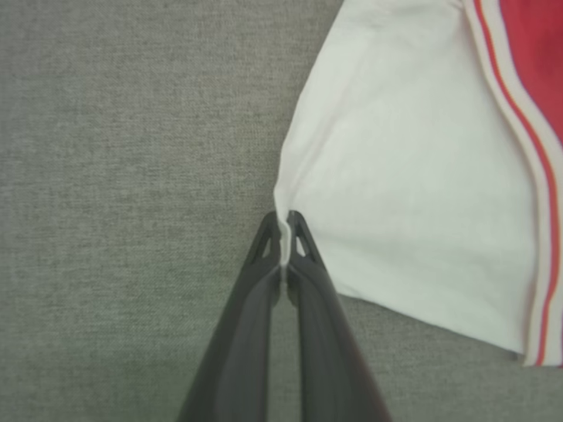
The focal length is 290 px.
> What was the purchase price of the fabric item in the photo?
The photo cannot show this.
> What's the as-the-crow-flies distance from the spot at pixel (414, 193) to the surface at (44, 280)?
~14.7 cm
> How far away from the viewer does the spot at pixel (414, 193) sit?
~11.5 cm
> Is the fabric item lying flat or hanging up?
Lying mostly flat.
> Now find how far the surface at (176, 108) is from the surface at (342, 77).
~7.0 cm
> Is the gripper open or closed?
Closed, or nearly so.
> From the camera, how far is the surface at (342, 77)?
~11.8 cm
